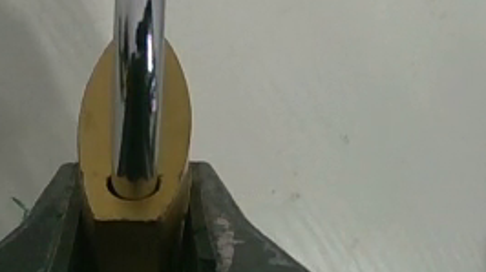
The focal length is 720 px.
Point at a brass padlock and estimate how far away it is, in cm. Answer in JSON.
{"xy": [134, 108], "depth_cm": 9.2}
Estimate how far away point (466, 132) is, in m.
0.246
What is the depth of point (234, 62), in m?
0.186
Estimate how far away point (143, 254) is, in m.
0.099
